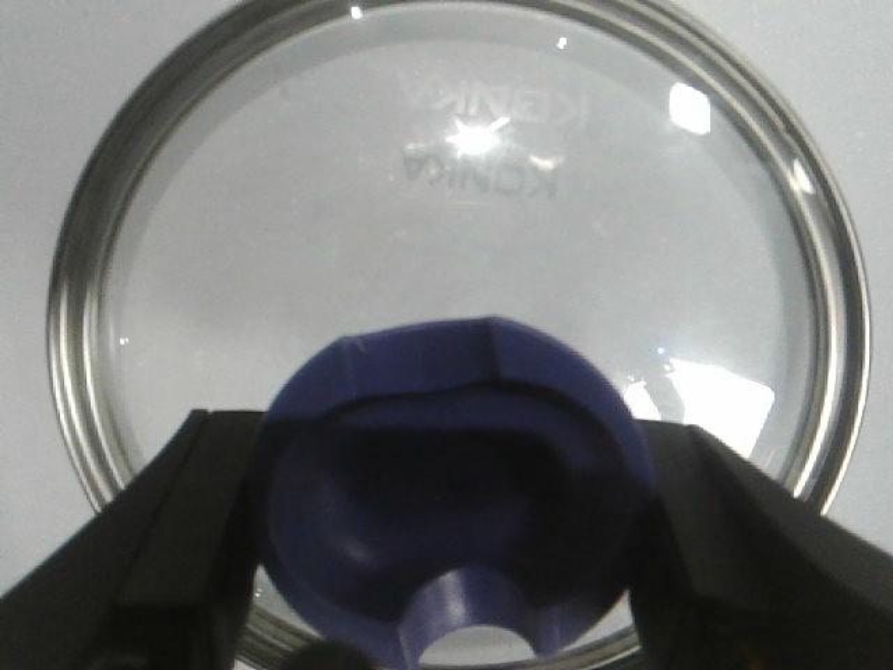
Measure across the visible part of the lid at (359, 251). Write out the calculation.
Actual size ≈ 17.6 cm
Opposite edges: (59, 250), (857, 253)
Size in the image = sqrt((857 - 59)^2 + (253 - 250)^2) = 798 px
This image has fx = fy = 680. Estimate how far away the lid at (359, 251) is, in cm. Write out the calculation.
Depth = focal length * actual size / size in the image = 680 * 17.6 / 798 = 15.0 cm
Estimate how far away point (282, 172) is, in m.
0.15
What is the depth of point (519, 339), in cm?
8.6
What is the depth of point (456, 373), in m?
0.09
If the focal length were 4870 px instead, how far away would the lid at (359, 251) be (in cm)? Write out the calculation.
Depth = focal length * actual size / size in the image = 4870 * 17.6 / 798 = 107.4 cm
